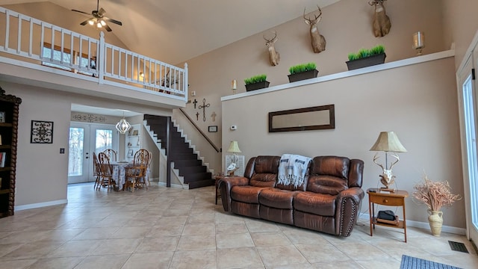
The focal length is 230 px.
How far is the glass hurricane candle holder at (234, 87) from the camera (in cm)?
580.9
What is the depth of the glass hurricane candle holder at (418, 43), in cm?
359.6
